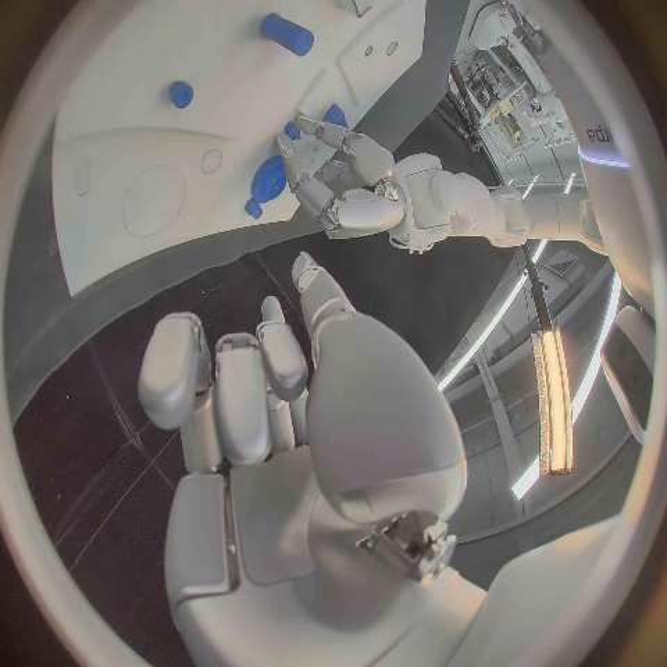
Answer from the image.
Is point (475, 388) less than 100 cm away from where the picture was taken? Nope
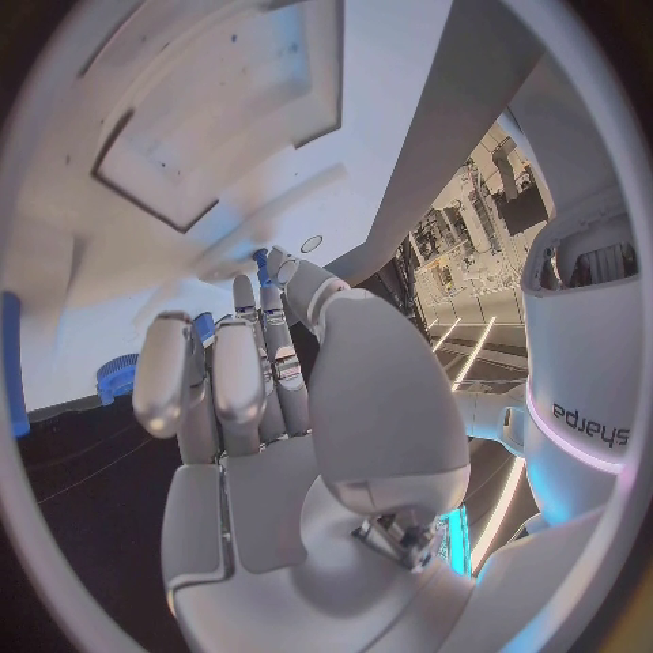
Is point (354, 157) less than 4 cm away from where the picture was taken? Nope
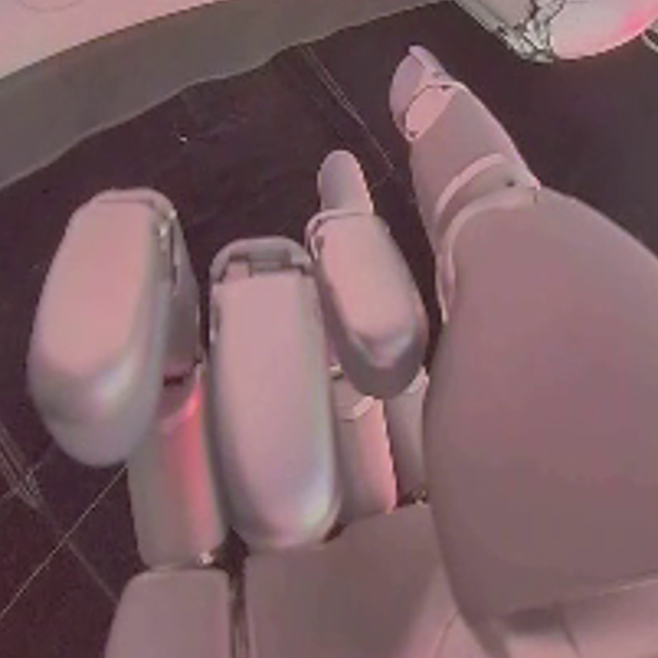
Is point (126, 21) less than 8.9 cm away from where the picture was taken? Nope
